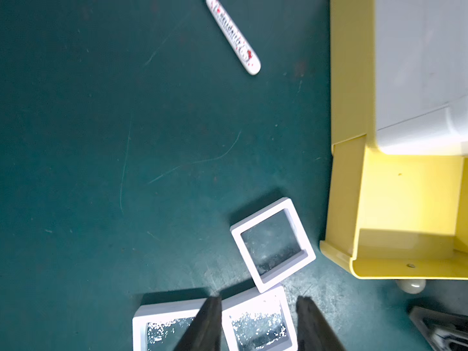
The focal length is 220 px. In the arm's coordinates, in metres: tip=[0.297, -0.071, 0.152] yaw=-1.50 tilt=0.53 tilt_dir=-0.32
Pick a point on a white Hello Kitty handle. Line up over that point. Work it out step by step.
White Hello Kitty handle: at (242, 49)
Spot straight below the gripper: (232, 241)
Error right in the picture: about 0.009 m
Error up in the picture: about 0.185 m
Picture right, in the arm's axes = (cos(yaw), sin(yaw)) = (cos(-1.50), sin(-1.50)) = (0.071, -0.997)
Picture up, in the arm's axes = (-sin(yaw), cos(yaw)) = (0.997, 0.071)
Move = error right * picture right + error up * picture up = 0.009 * (0.071, -0.997) + 0.185 * (0.997, 0.071) = (0.185, 0.004) m
Goal = tip + move = (0.297, -0.071) + (0.185, 0.004) = (0.482, -0.067) m
Length of the move = sqrt(0.185^2 + 0.004^2) = 0.185 m
Lined up before moving (within 0.02 m)? 0.185 >= 0.02, so no
